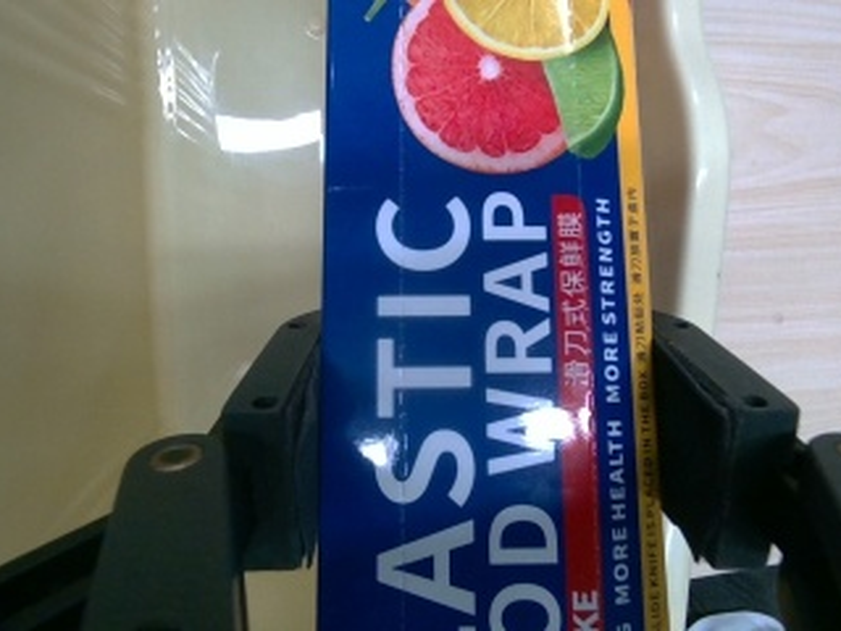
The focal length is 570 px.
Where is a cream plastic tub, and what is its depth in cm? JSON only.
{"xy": [95, 130], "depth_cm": 18.9}
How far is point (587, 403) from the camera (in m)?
0.09
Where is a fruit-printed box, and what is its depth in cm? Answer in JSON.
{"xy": [492, 511], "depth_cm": 8.3}
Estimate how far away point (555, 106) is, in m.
0.09
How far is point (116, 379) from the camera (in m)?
0.20
